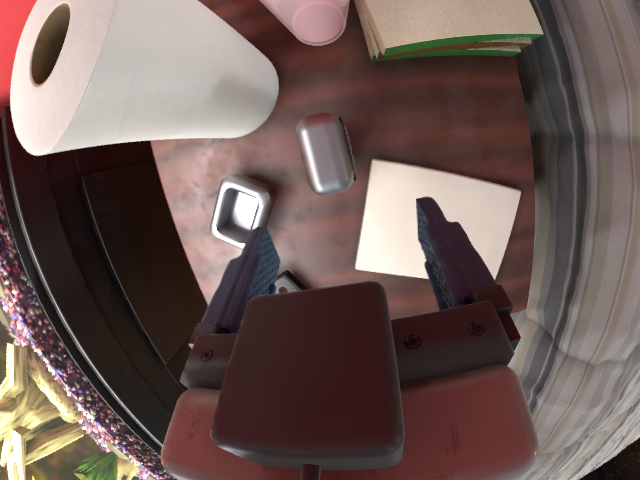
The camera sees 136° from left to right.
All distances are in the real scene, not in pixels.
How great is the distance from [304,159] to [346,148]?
23mm

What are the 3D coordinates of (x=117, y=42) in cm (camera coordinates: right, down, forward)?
(-7.6, -7.4, 6.1)

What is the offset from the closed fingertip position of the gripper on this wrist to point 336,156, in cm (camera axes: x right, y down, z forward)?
(-0.5, -3.8, -2.3)

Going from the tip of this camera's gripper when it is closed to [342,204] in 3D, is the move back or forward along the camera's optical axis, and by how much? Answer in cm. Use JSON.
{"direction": "forward", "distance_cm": 14.2}

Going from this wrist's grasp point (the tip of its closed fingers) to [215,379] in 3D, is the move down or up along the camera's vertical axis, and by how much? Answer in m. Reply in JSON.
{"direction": "down", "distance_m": 0.045}

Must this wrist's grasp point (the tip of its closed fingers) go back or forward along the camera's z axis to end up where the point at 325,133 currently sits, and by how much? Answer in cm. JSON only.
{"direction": "back", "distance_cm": 2.7}

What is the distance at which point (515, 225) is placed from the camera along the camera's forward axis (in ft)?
0.915

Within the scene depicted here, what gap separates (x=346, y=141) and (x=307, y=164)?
0.089ft

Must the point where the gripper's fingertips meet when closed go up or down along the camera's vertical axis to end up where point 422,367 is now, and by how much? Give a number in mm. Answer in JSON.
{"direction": "down", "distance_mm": 35}

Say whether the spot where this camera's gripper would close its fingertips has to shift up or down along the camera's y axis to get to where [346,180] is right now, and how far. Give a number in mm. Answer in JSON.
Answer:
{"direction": "up", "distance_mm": 27}

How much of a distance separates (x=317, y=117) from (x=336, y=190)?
41 mm

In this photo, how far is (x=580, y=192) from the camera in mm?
274

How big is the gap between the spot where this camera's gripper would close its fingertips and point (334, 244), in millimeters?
160

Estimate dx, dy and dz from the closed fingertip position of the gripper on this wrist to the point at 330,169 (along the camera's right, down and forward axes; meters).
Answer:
(-0.008, -0.032, -0.021)

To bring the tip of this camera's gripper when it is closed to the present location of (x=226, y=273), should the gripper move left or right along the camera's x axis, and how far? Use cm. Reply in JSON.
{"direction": "left", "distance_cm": 5.9}

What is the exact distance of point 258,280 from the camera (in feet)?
0.439

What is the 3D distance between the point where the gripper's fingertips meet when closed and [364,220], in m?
0.143

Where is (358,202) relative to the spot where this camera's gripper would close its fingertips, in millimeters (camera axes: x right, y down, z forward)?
(29, -37, 139)

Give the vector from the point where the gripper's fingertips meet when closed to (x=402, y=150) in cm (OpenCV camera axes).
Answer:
(7.5, -9.1, 11.3)

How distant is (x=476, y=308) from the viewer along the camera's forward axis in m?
0.065
